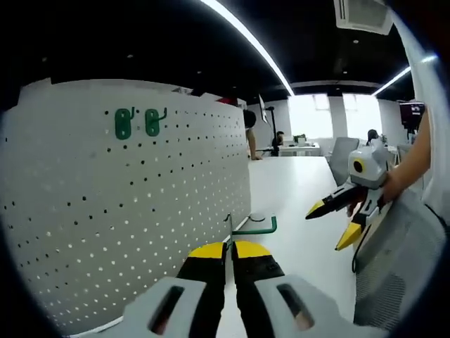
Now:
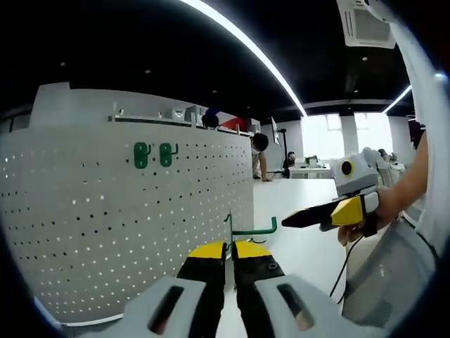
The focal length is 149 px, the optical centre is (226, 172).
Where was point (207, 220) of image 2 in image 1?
[203, 198]
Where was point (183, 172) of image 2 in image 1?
[172, 143]
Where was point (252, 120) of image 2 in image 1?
[238, 99]
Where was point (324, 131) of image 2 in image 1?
[312, 110]
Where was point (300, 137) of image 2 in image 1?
[288, 116]
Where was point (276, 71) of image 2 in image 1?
[263, 50]
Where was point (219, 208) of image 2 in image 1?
[214, 183]
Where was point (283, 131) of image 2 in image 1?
[271, 109]
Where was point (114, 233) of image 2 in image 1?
[96, 222]
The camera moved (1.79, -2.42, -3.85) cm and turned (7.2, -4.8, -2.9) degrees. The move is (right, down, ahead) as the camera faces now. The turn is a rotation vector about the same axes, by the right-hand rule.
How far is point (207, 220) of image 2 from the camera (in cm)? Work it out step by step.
Match in image 1: (203, 198)
Lens distortion: small
Without the rotation = (203, 198) rotated by (-7.2, 4.8, 2.9) degrees = (213, 217)
Disparity in x = 213 - 207 = 6 px, too small to triangulate
Depth ≈ 34.5 cm
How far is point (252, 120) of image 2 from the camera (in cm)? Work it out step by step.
Match in image 1: (238, 99)
Lens distortion: too large to triangulate
Depth ≈ 475.9 cm
